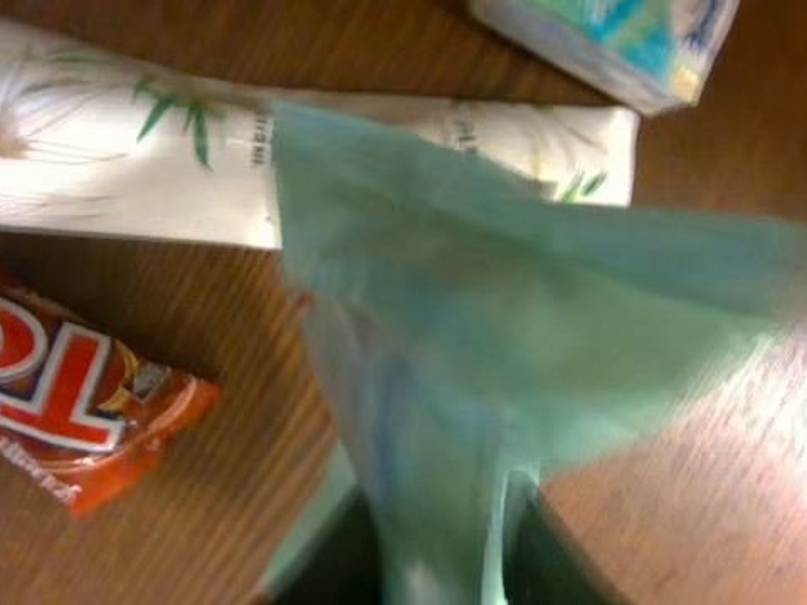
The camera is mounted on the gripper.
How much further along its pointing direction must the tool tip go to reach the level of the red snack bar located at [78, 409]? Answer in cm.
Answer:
5.6 centimeters in the pointing direction.
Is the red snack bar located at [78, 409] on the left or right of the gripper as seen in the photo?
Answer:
Left, as far as I can tell.
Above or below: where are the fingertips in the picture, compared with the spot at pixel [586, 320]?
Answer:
The fingertips appear below the spot at pixel [586, 320] in the picture.
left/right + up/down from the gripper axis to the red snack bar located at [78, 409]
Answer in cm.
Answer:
Move the gripper 10.5 centimeters left and 2.2 centimeters down.
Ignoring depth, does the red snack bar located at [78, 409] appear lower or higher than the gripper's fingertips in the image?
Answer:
In the image, the red snack bar located at [78, 409] appears higher than the gripper's fingertips.
